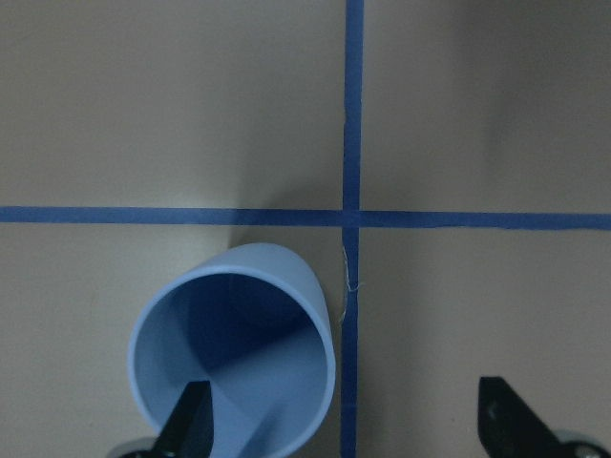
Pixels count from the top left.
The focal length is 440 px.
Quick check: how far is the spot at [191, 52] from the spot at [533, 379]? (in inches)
11.0 inches
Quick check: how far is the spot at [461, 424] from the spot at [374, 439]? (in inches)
2.2 inches
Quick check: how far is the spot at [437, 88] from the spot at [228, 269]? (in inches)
6.4 inches
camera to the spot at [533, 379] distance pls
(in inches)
10.6 inches
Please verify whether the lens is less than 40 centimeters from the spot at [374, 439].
yes
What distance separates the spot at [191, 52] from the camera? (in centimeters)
24.8 centimeters
